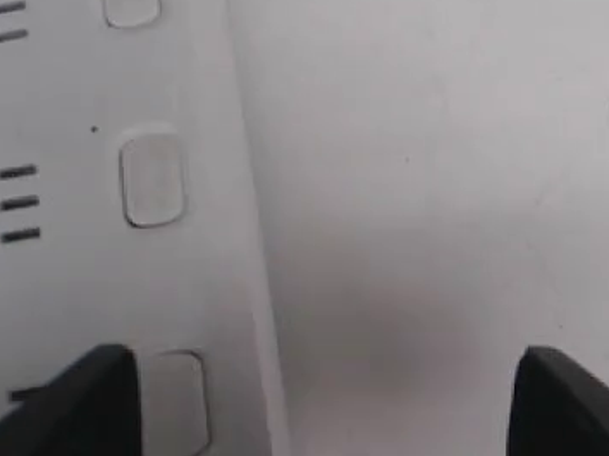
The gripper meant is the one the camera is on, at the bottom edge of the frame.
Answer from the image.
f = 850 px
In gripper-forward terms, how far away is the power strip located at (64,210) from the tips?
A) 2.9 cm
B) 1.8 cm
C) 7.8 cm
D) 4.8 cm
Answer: D)
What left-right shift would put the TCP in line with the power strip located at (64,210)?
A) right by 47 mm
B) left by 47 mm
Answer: B)
